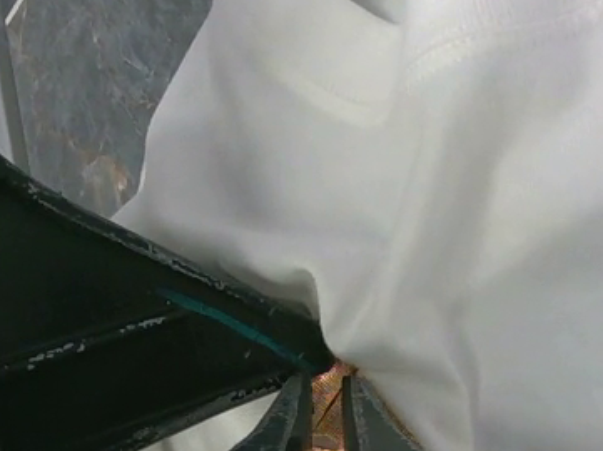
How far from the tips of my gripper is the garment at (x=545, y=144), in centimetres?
Around 7.2 cm, I'd say.
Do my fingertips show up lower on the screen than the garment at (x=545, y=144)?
Yes.
